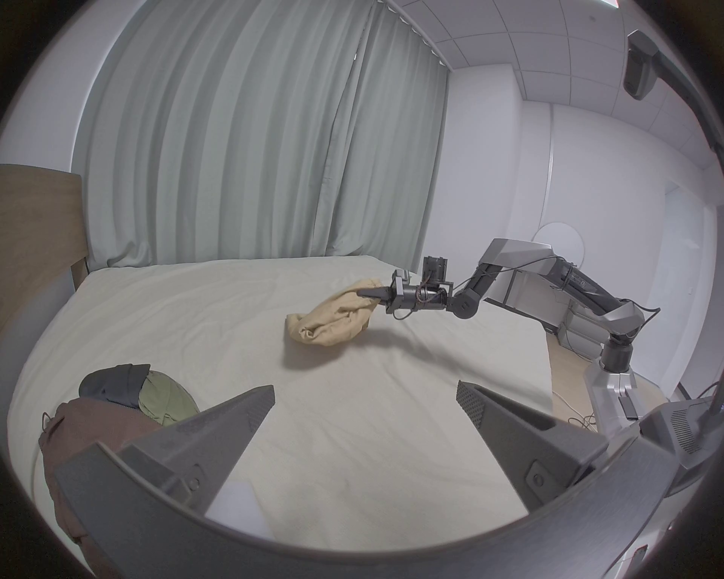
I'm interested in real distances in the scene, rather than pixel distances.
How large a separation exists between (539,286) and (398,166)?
2.185m

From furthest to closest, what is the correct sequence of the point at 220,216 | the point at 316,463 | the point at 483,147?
the point at 483,147, the point at 220,216, the point at 316,463

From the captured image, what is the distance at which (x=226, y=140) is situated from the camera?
0.737m

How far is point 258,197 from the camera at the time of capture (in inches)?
39.25

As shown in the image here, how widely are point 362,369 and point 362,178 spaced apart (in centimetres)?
142.4

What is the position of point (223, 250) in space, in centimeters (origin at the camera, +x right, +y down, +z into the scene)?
(-80.0, -23.2, 97.1)

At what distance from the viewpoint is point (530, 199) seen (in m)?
1.773

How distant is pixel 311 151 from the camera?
3.547 ft

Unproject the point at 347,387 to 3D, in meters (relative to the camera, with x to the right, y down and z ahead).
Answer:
(-0.028, 0.190, 0.358)

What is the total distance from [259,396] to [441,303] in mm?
428

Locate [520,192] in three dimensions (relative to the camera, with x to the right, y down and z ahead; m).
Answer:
(1.971, -1.215, 1.851)

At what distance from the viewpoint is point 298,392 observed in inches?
12.66

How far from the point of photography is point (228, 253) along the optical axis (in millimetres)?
994

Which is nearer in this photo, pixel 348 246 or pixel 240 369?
pixel 240 369

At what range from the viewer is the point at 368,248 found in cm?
175.9

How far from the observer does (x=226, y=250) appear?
0.985 metres

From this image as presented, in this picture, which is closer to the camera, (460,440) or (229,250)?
(460,440)

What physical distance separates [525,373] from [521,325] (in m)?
0.471

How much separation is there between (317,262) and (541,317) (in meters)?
2.722

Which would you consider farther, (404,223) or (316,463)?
(404,223)

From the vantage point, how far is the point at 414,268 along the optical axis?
2.255 m

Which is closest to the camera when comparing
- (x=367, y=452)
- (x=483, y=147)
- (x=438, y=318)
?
(x=367, y=452)

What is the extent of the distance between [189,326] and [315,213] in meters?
1.085
